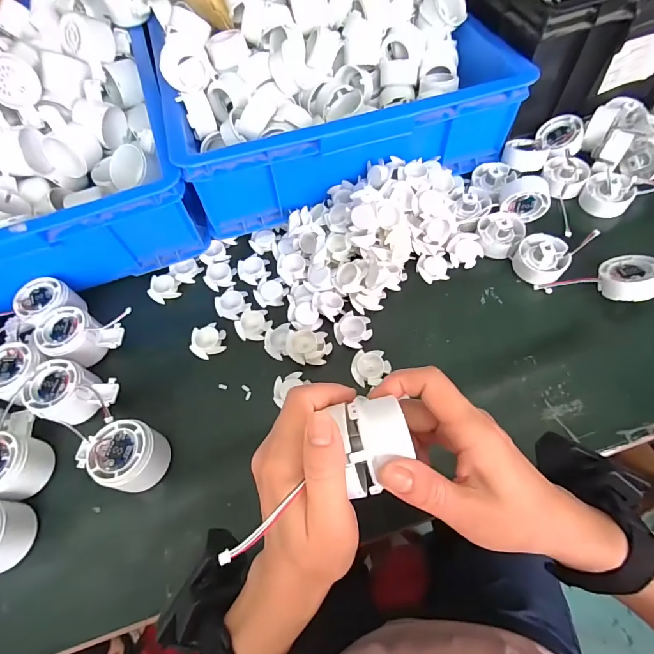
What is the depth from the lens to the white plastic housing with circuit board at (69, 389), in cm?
39.9
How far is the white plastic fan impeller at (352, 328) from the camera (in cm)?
43.3
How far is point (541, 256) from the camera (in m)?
0.426
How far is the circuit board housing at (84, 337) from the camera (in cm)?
43.4
